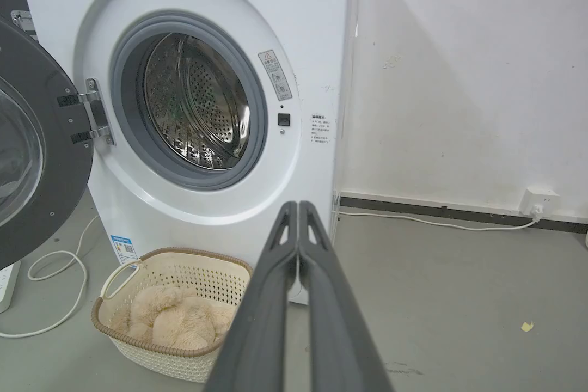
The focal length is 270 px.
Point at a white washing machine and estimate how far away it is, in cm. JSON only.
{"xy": [199, 94], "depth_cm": 80.8}
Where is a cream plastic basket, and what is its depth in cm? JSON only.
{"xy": [177, 267], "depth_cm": 67.5}
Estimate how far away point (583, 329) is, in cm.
60.7
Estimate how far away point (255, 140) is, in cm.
50.4
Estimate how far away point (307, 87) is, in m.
0.421
